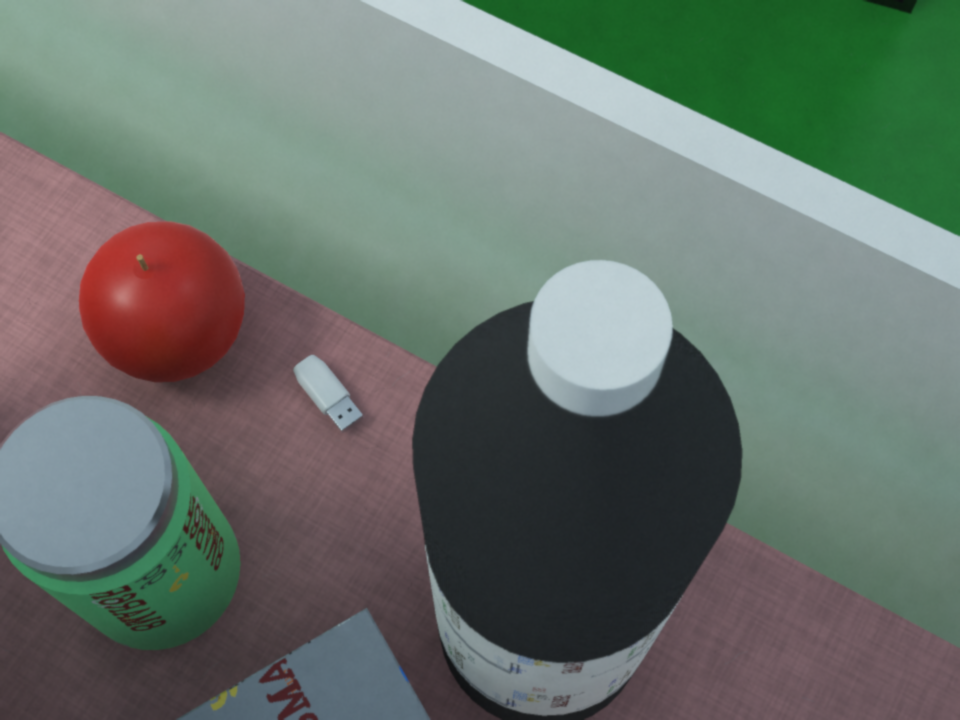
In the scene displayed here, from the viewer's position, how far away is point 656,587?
1.098 feet

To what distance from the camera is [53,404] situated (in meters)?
0.47

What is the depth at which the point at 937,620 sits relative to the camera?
0.77 metres

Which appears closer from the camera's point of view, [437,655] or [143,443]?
[143,443]

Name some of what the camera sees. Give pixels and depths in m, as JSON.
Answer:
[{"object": "jar", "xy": [115, 523], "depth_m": 0.448}]

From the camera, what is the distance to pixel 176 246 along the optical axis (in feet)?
1.85

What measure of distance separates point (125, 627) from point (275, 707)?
0.07 m

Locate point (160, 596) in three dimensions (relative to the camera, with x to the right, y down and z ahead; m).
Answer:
(-0.119, 0.088, 0.490)

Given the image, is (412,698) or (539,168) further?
(539,168)

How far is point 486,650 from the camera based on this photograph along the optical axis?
424 millimetres

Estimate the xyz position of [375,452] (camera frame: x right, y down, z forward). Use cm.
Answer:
(-4.7, 4.2, 59.6)

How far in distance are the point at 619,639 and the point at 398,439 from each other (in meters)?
0.23

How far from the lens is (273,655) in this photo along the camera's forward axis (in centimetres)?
56.1

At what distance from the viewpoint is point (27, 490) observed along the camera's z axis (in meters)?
0.45

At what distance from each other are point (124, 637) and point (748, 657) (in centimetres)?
25.9

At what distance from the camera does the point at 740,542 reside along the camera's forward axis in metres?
0.58

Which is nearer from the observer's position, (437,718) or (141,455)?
(141,455)

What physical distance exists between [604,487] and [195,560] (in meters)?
0.24
